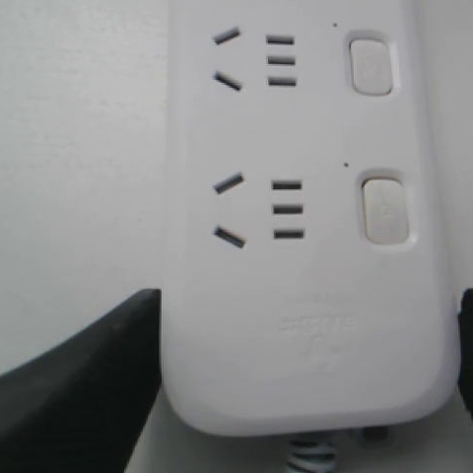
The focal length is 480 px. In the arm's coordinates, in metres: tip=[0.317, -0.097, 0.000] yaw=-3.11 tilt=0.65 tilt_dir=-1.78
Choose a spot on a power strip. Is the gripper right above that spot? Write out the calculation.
Power strip: at (309, 307)
Going straight down, the gripper lands at: (316, 344)
Gap right in the picture: about -0.003 m
Gap up in the picture: about 0.008 m
Picture right, in the arm's axes = (cos(yaw), sin(yaw)) = (cos(-3.11), sin(-3.11)) = (-1.000, -0.032)
Picture up, in the arm's axes = (-sin(yaw), cos(yaw)) = (0.032, -1.000)
Move = gap right * picture right + gap up * picture up = -0.003 * (-1.000, -0.032) + 0.008 * (0.032, -1.000) = (0.003, -0.008) m
New position = tip + move = (0.317, -0.097) + (0.003, -0.008) = (0.320, -0.105) m
Length of the move = sqrt(0.003^2 + (-0.008)^2) = 0.009 m
Lined up (within 0.02 m)? 0.009 < 0.02, so yes
